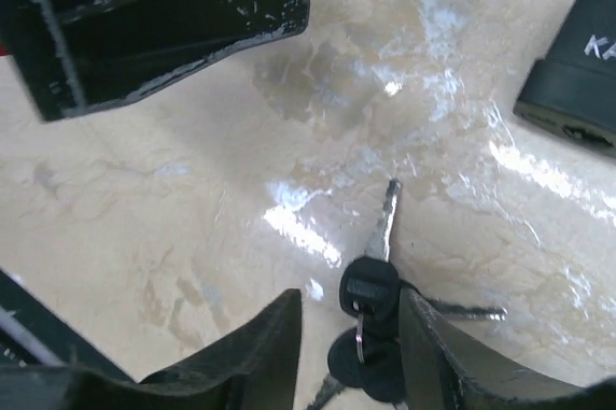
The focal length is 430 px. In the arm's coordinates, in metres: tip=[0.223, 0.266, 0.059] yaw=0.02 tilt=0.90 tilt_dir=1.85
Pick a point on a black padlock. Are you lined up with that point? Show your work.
Black padlock: at (609, 87)
Going straight down, the gripper lands at: (377, 287)
Gap right in the image ≈ 0.084 m
Gap up in the image ≈ 0.070 m
Image right, in the arm's axes = (cos(yaw), sin(yaw)) = (cos(0.02), sin(0.02)) = (1.000, 0.020)
Image up, in the arm's axes = (-sin(yaw), cos(yaw)) = (-0.020, 1.000)
Move = gap right × image right + gap up × image up = 0.084 × (1.000, 0.020) + 0.070 × (-0.020, 1.000) = (0.083, 0.072) m
Target = tip + move = (0.223, 0.266) + (0.083, 0.072) = (0.306, 0.338) m
Length of the move = √(0.083² + 0.072²) = 0.110 m
Lined up (within 0.02 m)? 0.110 ≥ 0.02, so no
